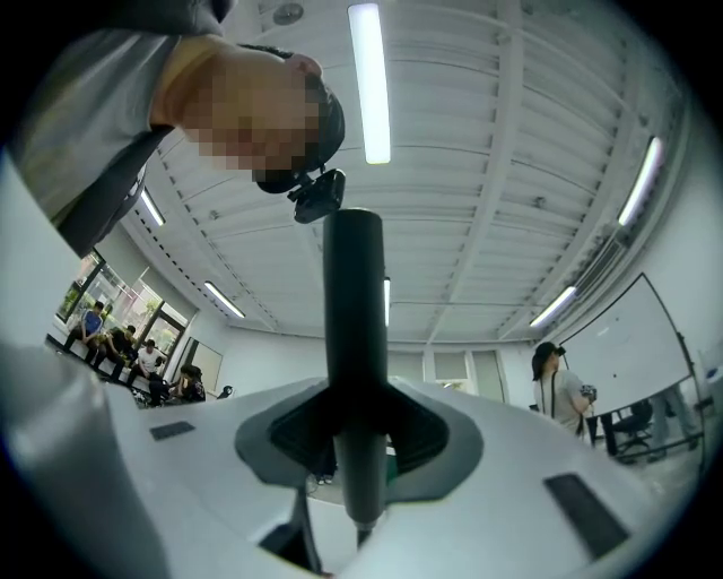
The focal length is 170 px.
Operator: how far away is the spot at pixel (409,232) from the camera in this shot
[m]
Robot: 1.86 metres.
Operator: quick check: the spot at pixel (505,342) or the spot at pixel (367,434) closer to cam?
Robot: The spot at pixel (367,434).
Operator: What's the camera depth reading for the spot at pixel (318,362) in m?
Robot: 3.60 metres.
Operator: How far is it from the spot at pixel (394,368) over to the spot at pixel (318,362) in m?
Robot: 1.72 metres.
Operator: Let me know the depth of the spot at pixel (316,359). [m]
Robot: 3.64 metres.
